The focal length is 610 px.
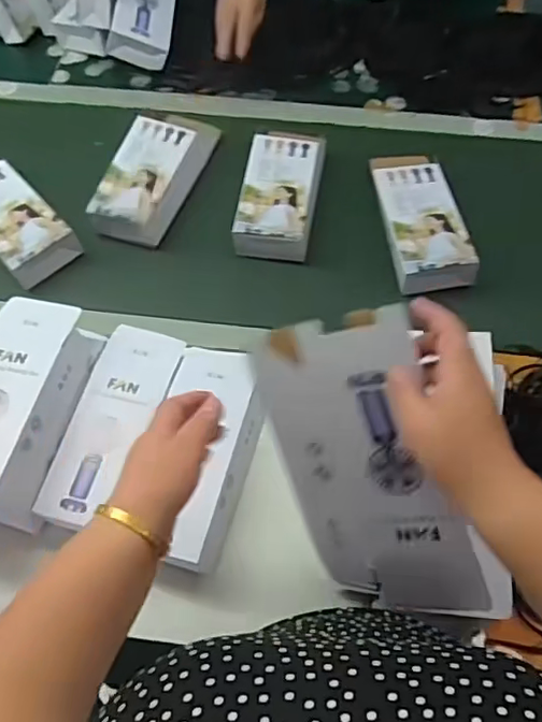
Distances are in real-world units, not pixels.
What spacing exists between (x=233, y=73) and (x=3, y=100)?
381 mm

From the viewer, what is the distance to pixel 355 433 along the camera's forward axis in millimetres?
510

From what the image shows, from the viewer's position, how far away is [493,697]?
282 millimetres

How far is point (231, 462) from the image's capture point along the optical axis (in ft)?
2.228

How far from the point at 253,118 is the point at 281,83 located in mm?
97

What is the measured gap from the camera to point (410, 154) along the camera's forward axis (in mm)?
907

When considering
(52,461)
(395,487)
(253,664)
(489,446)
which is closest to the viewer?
(253,664)

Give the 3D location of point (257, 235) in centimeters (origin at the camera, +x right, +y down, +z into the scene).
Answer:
(-1.8, -16.7, 81.0)

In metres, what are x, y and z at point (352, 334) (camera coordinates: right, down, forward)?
(0.064, -0.021, 0.483)

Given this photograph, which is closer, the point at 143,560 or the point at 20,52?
the point at 143,560

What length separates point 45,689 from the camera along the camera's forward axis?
0.384m

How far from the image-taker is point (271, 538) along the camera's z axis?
69.3cm

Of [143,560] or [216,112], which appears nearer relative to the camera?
[143,560]

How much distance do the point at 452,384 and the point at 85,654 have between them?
0.306 metres

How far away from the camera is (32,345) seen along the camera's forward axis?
0.688m

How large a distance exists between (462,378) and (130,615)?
0.286 meters

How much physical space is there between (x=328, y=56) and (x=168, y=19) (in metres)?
0.271

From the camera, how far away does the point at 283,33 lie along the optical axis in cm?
106.5

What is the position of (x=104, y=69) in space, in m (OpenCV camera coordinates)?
(-0.277, -0.487, 1.006)

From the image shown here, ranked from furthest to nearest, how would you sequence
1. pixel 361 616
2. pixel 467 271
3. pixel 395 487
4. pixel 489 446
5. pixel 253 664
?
pixel 467 271 > pixel 395 487 > pixel 361 616 > pixel 489 446 > pixel 253 664

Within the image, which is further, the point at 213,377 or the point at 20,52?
the point at 20,52

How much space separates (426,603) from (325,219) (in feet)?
1.851

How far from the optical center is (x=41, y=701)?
0.382 metres
